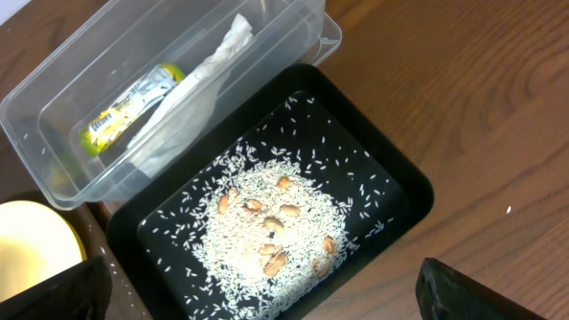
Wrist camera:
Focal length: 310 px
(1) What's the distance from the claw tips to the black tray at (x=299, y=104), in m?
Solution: 0.268 m
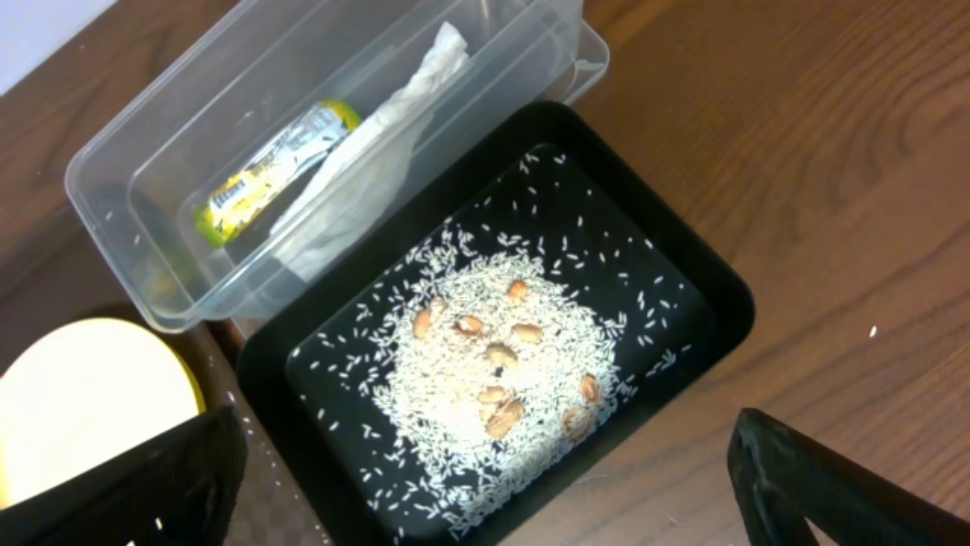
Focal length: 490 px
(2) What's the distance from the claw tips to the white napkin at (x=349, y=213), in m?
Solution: 0.236 m
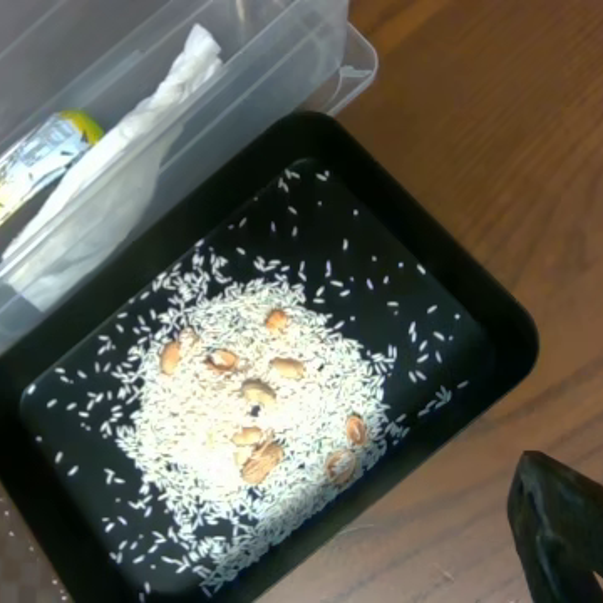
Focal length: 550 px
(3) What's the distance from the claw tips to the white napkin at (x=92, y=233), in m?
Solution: 0.237 m
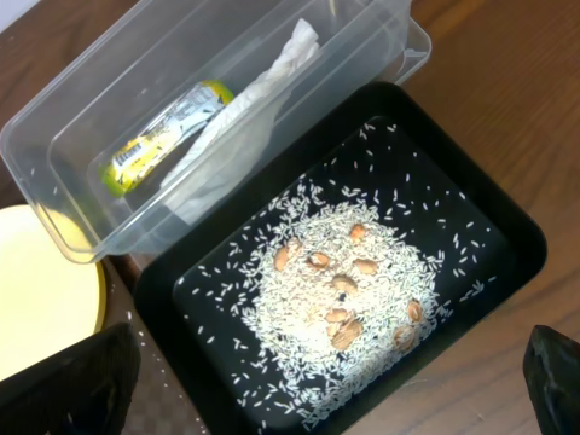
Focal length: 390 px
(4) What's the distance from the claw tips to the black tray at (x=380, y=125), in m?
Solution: 0.274 m
